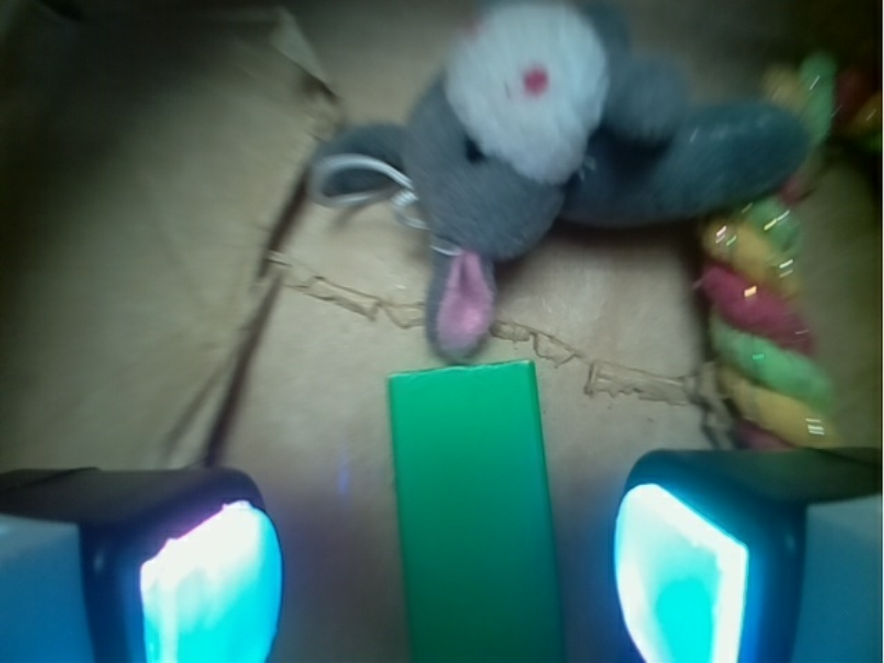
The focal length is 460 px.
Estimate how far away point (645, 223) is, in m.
0.084
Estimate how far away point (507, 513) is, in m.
0.085
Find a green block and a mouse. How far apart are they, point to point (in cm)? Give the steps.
Green block: pixel (477, 511), depth ≈ 8.5 cm
Mouse: pixel (553, 140), depth ≈ 6.8 cm
Offset in the image plane ≈ 6.3 cm
Depth offset = 8.5 - 6.8 = 1.7 cm
Straight-line distance = √(offset in the image plane² + depth offset²) = √(6.3² + 1.7²) = 6.5 cm
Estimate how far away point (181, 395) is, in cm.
10.4
